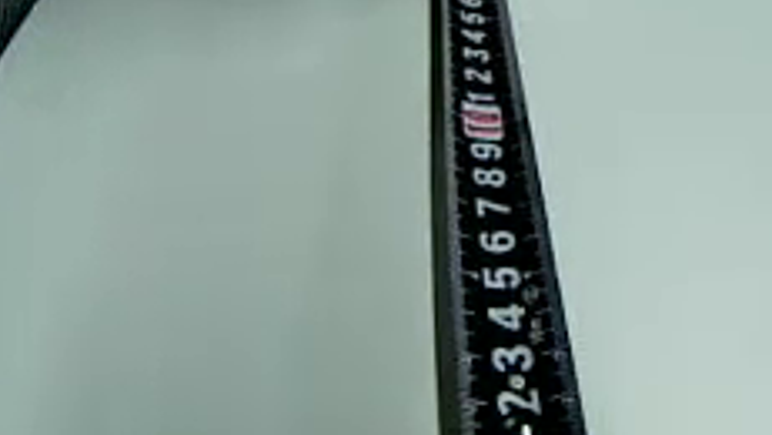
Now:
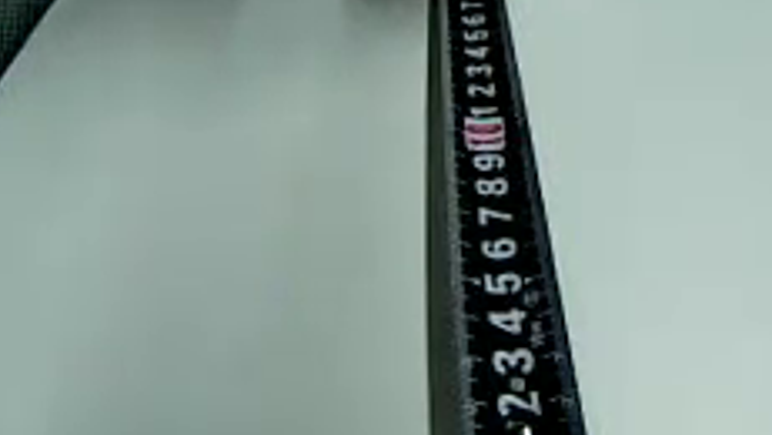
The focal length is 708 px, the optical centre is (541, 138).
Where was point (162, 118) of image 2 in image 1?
[181, 59]
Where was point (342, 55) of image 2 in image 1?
out of view
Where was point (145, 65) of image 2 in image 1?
[160, 14]
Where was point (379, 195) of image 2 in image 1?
[402, 110]
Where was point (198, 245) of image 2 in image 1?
[227, 167]
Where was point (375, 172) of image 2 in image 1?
[397, 90]
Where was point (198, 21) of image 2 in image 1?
out of view
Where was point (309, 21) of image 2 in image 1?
out of view
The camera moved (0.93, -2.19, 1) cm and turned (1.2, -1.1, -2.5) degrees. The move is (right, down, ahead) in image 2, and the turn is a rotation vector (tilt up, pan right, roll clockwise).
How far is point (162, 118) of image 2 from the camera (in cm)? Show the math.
Match in image 1: (181, 59)
Lens distortion: too large to triangulate
Estimated depth ≈ 21.9 cm
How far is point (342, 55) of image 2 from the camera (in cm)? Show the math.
Match in image 1: out of view, so can't triangulate
Estimated depth ≈ 24.3 cm
